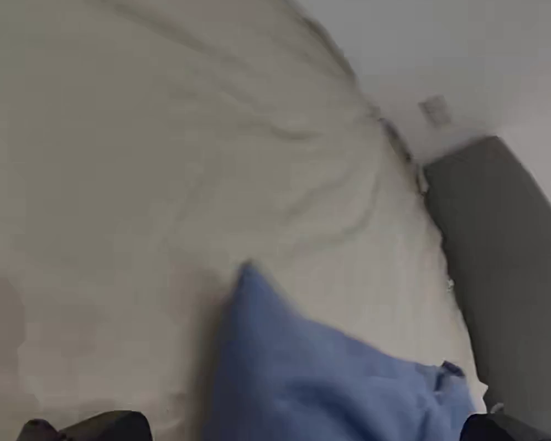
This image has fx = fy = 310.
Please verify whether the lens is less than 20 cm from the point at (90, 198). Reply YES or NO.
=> YES
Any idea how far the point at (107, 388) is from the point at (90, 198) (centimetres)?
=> 7.7
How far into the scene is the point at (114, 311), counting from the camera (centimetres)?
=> 10.9
